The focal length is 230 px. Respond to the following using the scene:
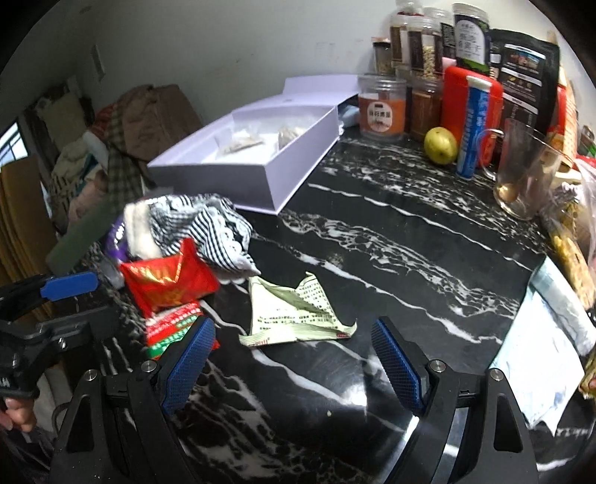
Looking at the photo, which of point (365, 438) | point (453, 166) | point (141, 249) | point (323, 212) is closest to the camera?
point (365, 438)

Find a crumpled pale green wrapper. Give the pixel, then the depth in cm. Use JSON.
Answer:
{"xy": [294, 313], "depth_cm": 14.2}

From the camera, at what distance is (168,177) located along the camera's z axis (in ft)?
0.891

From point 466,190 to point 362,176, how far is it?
0.142 meters

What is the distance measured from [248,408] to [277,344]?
48 millimetres

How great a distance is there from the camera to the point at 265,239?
21.3 cm

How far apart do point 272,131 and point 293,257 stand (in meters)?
0.313

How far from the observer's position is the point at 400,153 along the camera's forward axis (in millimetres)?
300

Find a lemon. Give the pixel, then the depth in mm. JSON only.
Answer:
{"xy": [440, 145], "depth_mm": 238}

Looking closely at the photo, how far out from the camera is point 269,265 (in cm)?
19.2

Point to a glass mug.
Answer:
(529, 175)

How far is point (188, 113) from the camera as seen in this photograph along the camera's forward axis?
736 millimetres

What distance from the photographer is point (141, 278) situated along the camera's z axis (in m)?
0.133

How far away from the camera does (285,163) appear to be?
0.222m

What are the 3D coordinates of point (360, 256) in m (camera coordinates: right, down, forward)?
(0.054, 0.001, 0.184)

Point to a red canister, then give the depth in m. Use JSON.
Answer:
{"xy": [462, 101], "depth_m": 0.200}

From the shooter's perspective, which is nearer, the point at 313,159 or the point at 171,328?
the point at 171,328

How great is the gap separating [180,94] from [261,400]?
103.5 cm

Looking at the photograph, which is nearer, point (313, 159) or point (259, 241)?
point (259, 241)

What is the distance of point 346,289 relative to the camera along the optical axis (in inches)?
6.52

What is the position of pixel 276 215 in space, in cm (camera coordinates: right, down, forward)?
(-1.8, -4.1, 23.3)
